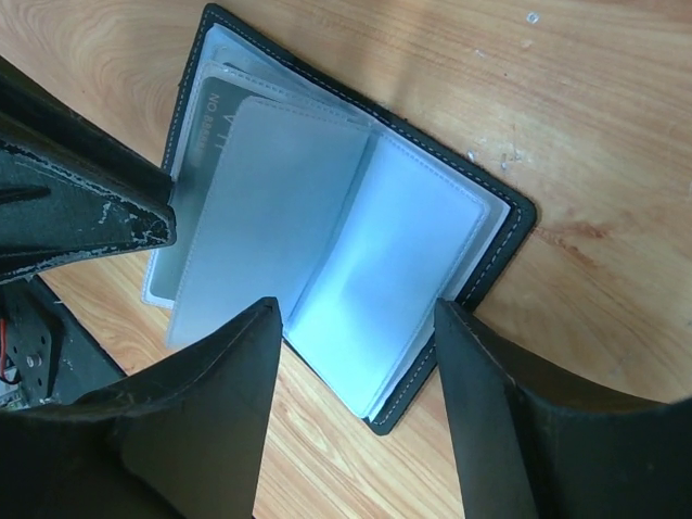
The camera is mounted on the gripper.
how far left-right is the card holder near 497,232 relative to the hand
Just about 46mm to the right.
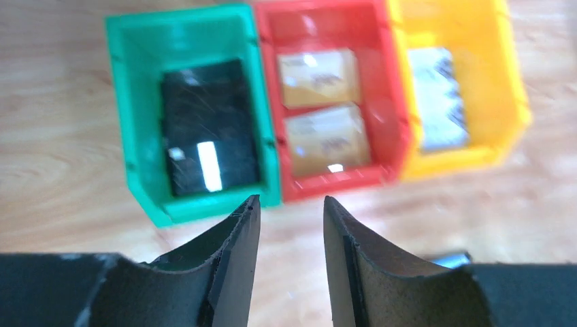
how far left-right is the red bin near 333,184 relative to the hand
Just about 39mm to the right.
